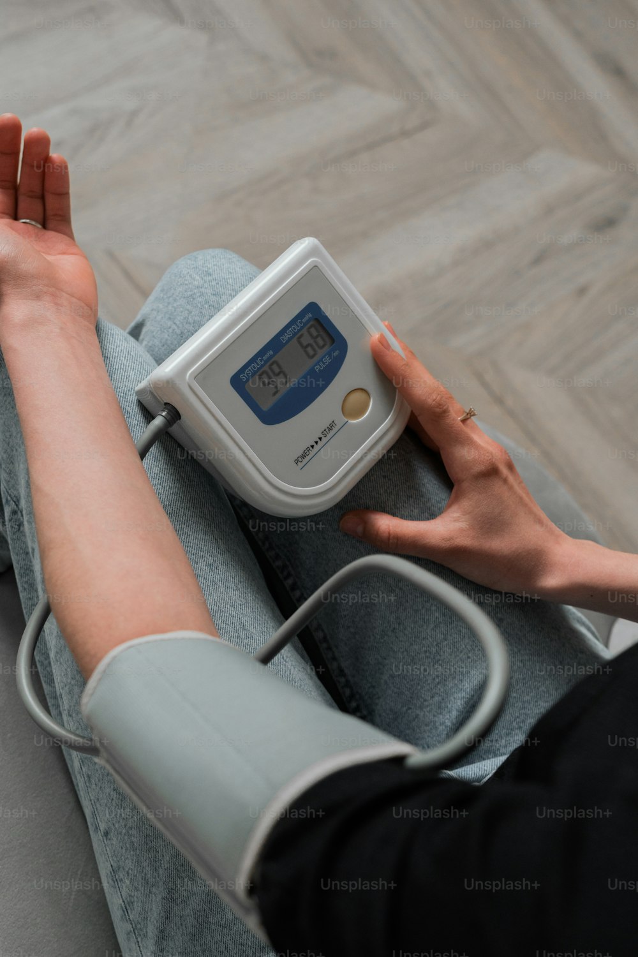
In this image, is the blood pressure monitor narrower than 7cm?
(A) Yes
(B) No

B

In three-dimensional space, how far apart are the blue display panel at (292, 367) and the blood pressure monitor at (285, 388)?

1.2cm

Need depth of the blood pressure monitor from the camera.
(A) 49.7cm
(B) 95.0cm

A

